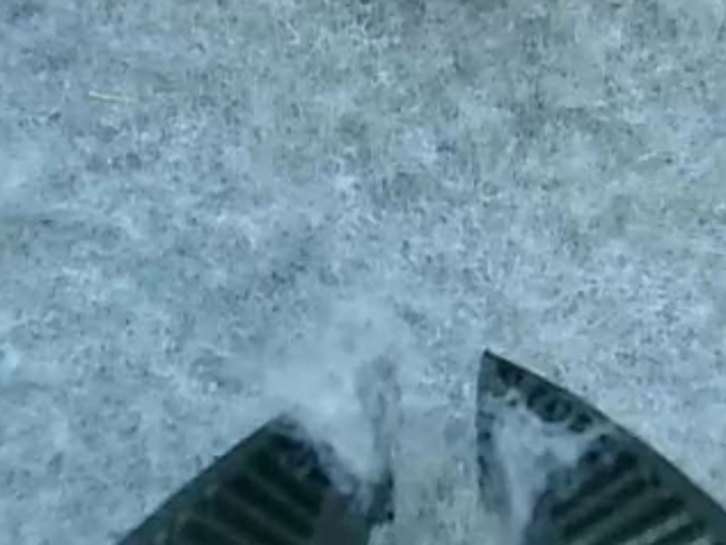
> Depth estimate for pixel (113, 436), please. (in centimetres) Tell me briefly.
Approximately 13.8cm.
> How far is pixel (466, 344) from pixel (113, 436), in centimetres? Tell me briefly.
Around 4.7cm, point to point.
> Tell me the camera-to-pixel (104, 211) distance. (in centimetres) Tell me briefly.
Roughly 13.8cm from the viewpoint.
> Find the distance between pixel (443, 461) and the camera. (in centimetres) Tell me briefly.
Looks like 13.0cm.
